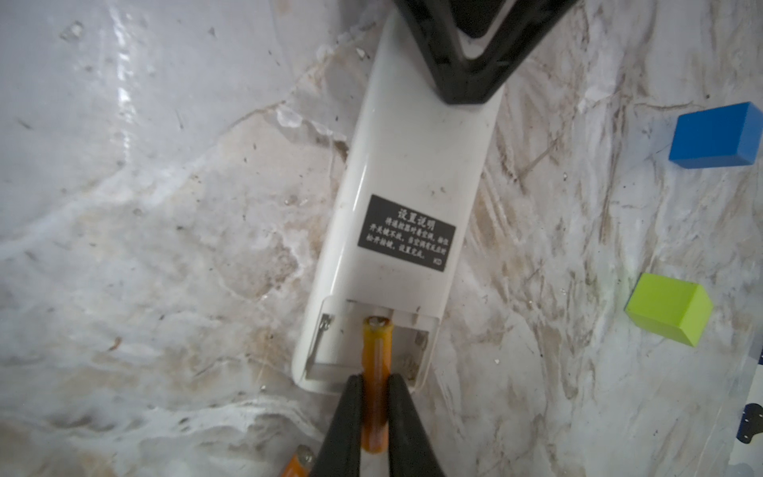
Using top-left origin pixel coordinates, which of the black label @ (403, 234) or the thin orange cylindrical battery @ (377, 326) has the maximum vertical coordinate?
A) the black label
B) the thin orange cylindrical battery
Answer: B)
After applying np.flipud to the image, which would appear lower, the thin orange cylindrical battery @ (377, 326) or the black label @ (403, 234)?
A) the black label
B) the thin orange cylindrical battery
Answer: A)
